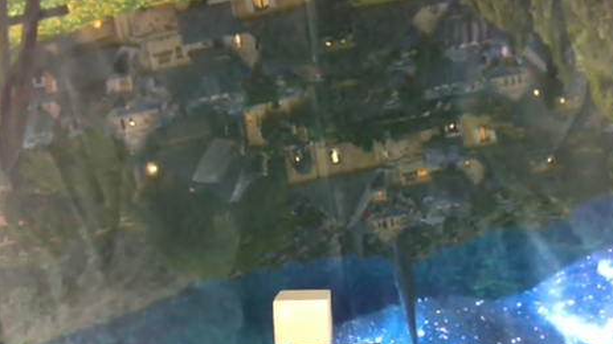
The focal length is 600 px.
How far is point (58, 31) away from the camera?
36.1 centimetres

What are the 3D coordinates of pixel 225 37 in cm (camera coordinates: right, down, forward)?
(-4.6, -7.7, 35.1)

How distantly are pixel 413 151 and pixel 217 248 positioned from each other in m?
0.13

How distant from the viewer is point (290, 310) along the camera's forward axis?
321 mm

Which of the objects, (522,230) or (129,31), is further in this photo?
(129,31)

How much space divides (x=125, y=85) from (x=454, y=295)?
22.6 cm

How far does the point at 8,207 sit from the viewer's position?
0.36 meters

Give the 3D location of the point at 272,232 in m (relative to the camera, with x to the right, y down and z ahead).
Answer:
(-0.020, 0.035, 0.348)

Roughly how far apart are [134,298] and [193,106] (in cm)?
11.8

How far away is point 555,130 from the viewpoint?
332mm

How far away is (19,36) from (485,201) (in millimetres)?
286

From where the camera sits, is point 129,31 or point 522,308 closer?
point 522,308

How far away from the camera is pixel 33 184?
0.36m

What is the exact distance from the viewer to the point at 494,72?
0.34 metres

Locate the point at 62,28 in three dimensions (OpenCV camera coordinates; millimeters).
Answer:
(-140, -83, 361)

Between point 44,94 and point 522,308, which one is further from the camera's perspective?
point 44,94

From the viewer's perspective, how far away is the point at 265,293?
13.68 inches

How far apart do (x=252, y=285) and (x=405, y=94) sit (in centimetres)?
14.1

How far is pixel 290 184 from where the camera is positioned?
13.65 inches

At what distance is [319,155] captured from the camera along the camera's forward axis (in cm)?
34.5

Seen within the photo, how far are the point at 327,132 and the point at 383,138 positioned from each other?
3.2 cm
